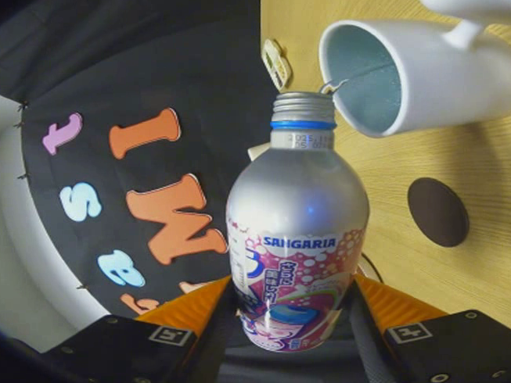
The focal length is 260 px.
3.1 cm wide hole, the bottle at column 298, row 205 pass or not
no
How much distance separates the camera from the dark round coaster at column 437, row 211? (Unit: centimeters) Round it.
20 cm
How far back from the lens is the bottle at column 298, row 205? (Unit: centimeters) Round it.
9 cm
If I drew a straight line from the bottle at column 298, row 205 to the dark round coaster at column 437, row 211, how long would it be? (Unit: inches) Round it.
7 in
